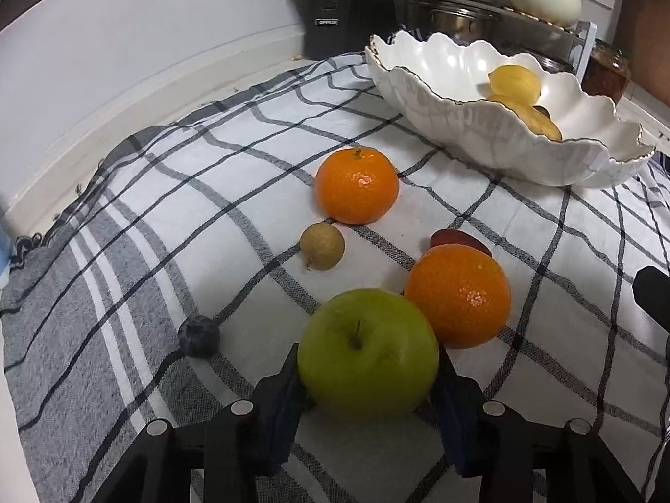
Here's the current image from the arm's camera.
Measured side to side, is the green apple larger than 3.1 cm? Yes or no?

yes

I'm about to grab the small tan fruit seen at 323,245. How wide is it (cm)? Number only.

2.2

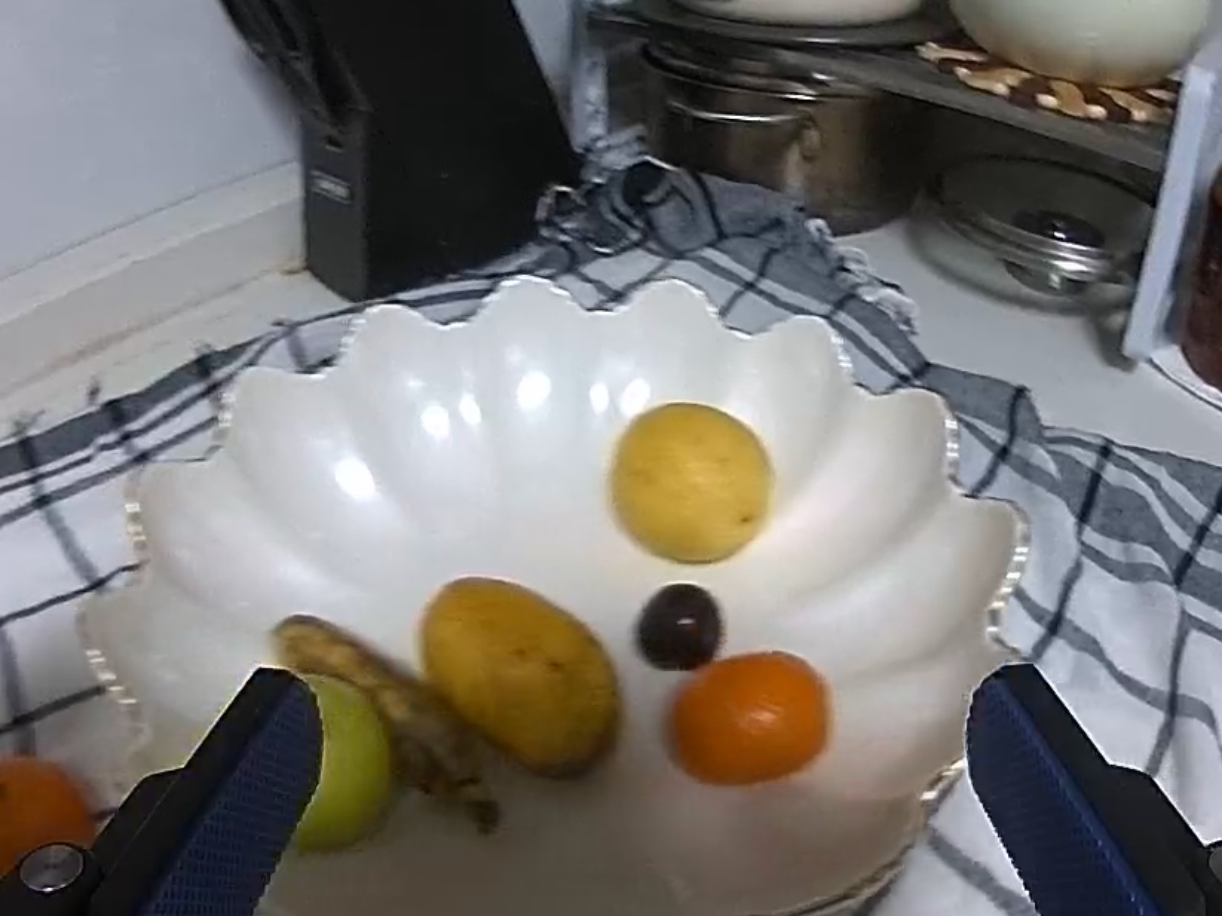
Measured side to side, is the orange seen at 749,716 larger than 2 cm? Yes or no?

yes

